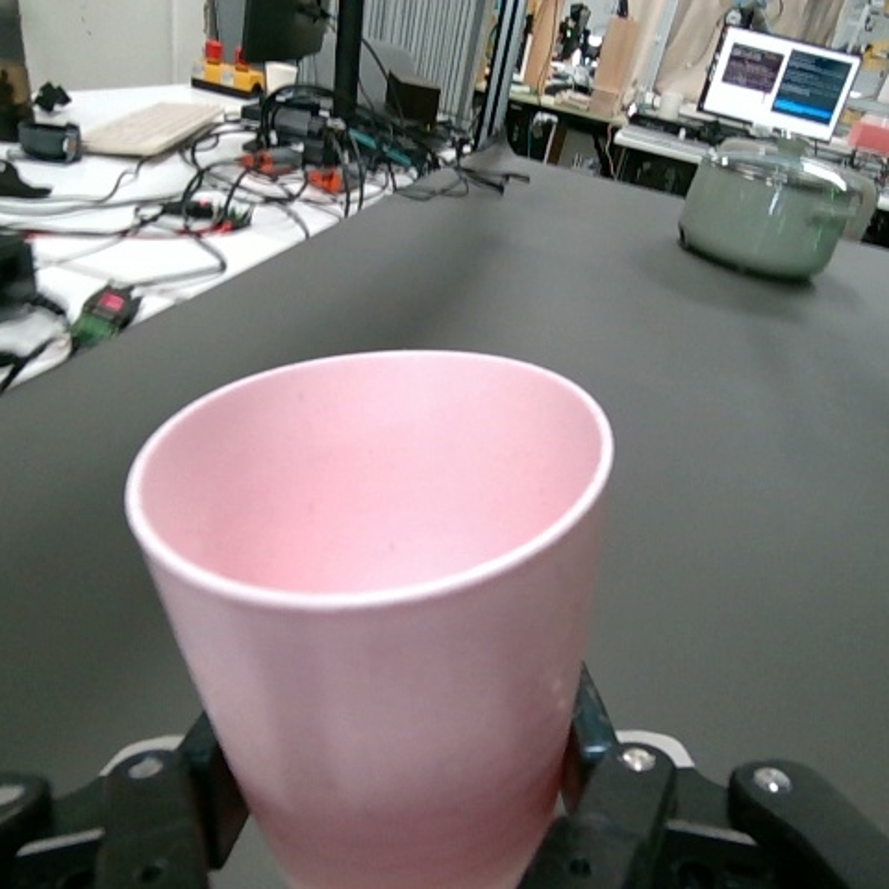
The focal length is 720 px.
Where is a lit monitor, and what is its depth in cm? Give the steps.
Location: (782, 84)
Opposite edges: (713, 67), (844, 100)
Size in the image = sqrt((844 - 713)**2 + (100 - 67)**2) = 135 px
Actual size ~ 51.1 cm
Depth = focal length * actual size / size in the image = 720 * 51.1 / 135 = 272.5 cm
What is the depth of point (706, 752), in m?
0.322
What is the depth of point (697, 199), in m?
1.120
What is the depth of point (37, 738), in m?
0.269
